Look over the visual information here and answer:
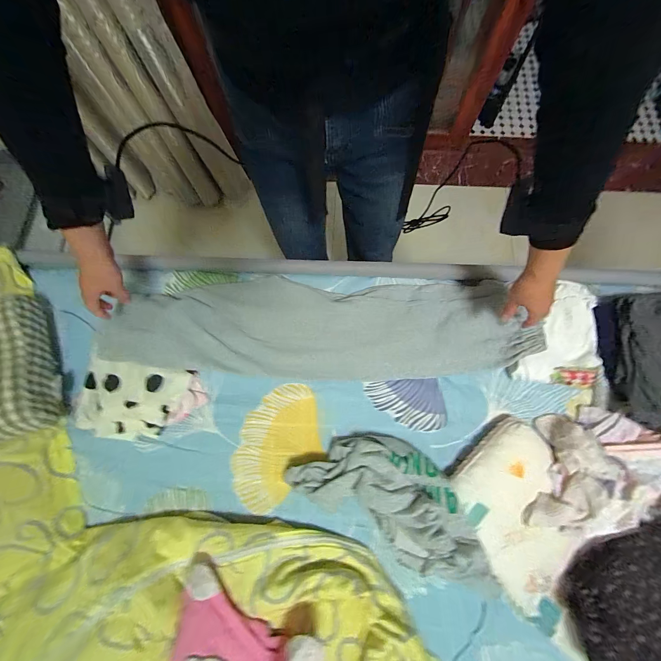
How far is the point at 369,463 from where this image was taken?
0.54m

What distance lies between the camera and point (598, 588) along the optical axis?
473 millimetres

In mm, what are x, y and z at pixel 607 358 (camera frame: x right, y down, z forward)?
(545, 56, 563)

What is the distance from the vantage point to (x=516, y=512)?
0.52m

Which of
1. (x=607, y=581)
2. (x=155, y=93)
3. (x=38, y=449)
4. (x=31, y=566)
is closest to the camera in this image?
(x=607, y=581)

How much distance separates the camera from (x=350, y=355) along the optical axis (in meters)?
0.63

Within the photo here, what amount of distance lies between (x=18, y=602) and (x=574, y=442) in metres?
1.03

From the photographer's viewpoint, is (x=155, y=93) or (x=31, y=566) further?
(x=155, y=93)

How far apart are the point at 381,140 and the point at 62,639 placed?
0.95m

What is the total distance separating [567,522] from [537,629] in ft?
0.66

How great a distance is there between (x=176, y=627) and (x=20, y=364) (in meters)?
0.55

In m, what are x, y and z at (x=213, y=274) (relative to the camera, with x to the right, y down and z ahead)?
(-0.286, -0.137, 0.699)

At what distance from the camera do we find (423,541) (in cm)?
50.0

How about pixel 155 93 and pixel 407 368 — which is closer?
pixel 407 368

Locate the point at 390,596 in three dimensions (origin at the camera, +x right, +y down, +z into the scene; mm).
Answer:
(108, 480, 516)

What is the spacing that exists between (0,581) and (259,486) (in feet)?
1.63

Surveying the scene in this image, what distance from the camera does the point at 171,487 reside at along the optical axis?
0.61 m

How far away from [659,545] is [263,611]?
0.69 m

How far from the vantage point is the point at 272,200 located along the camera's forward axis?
0.57 meters

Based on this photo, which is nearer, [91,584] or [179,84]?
[91,584]

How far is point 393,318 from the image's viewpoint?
63.5 centimetres

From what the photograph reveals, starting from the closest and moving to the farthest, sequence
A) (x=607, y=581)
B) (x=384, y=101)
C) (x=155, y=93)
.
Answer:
(x=384, y=101), (x=607, y=581), (x=155, y=93)

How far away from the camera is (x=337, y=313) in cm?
63.9
